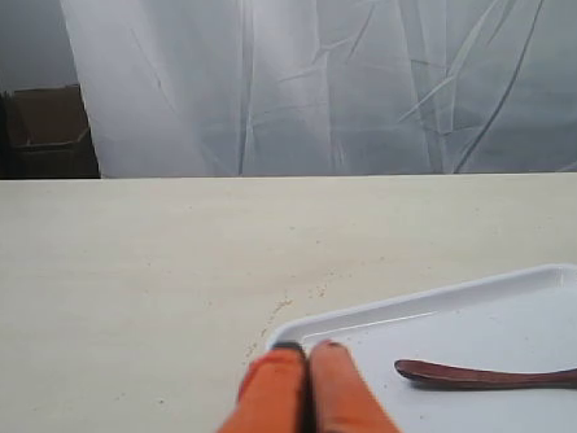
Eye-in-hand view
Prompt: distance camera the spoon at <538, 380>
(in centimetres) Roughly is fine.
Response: 40 cm

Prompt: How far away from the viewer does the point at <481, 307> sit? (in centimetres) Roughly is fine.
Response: 48 cm

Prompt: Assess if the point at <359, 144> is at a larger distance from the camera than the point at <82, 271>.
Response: yep

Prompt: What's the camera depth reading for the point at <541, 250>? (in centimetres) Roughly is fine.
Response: 56 cm

